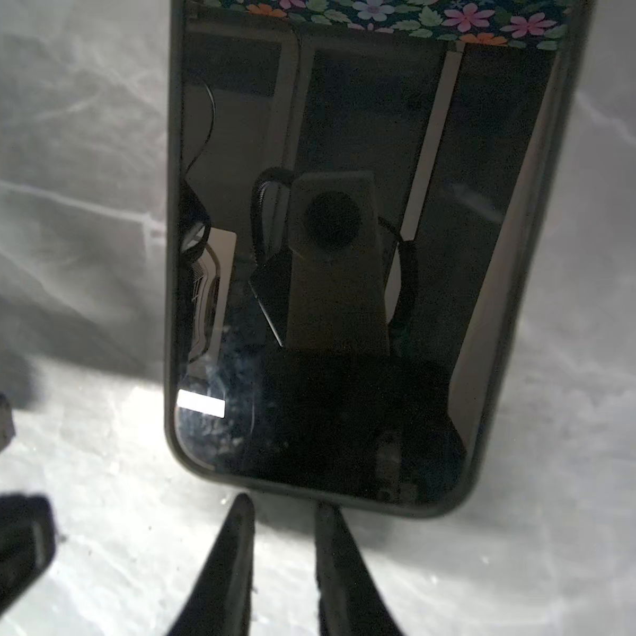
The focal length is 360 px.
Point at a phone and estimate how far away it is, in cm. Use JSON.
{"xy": [368, 124], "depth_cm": 7.5}
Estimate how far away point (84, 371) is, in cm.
9.6
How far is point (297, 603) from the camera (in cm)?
10.3
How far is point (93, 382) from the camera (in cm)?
9.6
